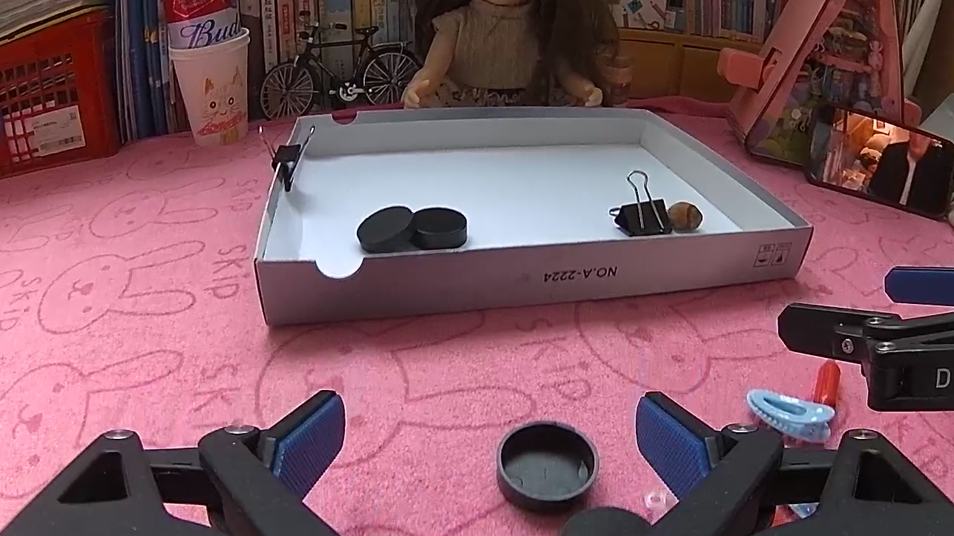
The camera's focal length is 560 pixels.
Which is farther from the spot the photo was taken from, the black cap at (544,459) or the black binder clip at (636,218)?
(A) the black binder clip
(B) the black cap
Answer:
A
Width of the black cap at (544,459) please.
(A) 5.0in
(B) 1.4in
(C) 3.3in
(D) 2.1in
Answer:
B
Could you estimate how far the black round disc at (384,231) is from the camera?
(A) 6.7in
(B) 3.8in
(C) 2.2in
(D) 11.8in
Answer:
D
